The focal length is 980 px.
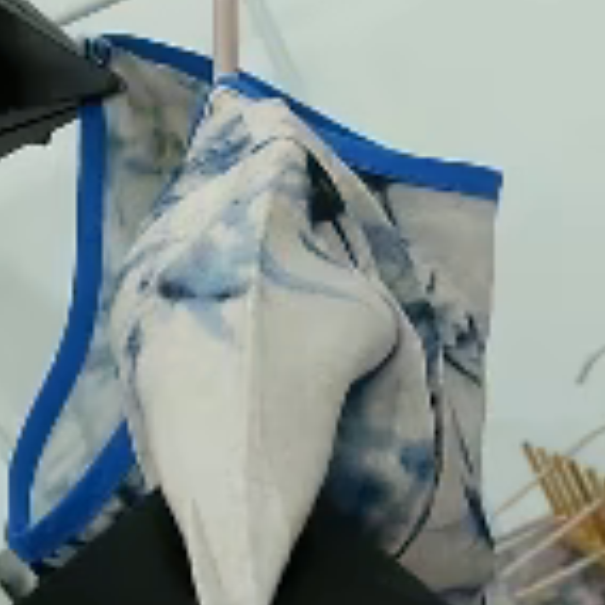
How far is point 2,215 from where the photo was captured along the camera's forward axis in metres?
1.23

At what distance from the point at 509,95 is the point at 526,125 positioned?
0.04m

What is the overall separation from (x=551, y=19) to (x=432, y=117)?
0.594 feet

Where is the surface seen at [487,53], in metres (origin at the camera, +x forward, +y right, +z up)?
(1.216, 0.220, 0.298)

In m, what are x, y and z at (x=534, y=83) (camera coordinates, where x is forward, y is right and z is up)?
(1.219, 0.276, 0.262)

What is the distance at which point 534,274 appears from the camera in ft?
3.99

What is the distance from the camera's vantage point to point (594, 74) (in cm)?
122.4

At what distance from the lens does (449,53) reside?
121.4cm

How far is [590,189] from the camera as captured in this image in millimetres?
1223

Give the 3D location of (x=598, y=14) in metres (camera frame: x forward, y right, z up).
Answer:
(1.224, 0.350, 0.341)

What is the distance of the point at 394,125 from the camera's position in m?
1.21

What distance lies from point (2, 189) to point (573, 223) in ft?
2.33

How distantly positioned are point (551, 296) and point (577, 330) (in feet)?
0.17

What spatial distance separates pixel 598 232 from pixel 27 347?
0.72 metres

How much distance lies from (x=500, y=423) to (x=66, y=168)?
628mm

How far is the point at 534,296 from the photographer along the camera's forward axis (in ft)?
3.99

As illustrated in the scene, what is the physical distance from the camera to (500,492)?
1187 millimetres

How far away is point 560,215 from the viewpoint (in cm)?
122.1
